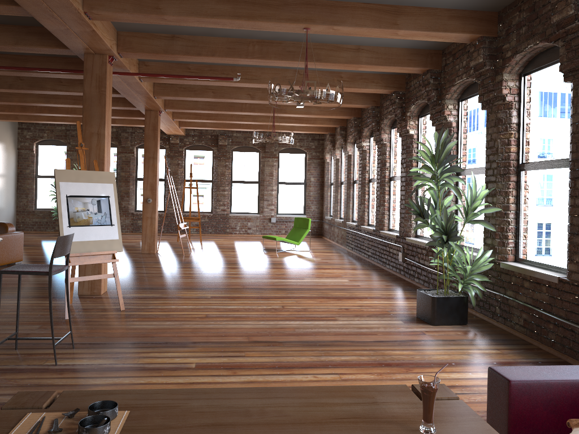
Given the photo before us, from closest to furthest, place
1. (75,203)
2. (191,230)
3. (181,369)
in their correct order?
(181,369) < (75,203) < (191,230)

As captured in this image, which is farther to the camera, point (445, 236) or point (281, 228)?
point (281, 228)

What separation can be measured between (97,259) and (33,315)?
2.79ft

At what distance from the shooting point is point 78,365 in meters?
3.83

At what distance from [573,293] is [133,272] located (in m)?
6.39

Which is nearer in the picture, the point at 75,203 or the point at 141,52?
the point at 75,203

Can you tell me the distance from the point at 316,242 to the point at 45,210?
8.31 metres

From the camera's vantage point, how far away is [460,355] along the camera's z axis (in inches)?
170

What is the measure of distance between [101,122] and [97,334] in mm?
2882

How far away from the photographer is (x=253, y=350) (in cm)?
430

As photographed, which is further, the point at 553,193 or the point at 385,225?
the point at 385,225

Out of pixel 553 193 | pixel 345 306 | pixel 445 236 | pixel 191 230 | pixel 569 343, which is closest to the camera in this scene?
pixel 569 343

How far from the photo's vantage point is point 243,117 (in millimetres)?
12438

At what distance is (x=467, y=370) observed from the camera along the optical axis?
3.93m

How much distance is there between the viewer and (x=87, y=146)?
20.9ft

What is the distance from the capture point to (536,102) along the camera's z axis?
5.11 meters

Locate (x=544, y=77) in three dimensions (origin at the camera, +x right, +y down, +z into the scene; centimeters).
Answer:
(254, -116, 499)

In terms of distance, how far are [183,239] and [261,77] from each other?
289 inches

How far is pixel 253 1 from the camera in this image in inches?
203

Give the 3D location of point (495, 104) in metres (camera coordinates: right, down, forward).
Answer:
(2.28, -0.99, 5.54)

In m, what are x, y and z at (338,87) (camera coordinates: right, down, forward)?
(0.51, -1.09, 5.13)

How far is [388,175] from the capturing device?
382 inches

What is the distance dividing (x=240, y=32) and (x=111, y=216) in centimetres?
278
